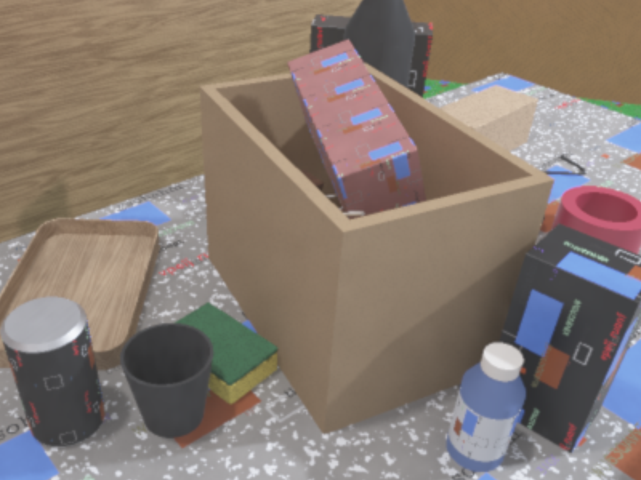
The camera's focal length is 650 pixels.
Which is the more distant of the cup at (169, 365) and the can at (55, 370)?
The cup.
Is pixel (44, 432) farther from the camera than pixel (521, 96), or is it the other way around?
Pixel (521, 96).
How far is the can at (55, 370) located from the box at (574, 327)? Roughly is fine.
42 centimetres.
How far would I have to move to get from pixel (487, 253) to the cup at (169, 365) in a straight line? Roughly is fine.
30 centimetres.
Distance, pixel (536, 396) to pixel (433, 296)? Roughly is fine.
14 centimetres.
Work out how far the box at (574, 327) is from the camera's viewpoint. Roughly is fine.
53 centimetres.
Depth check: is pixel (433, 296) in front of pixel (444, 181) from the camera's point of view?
Yep.
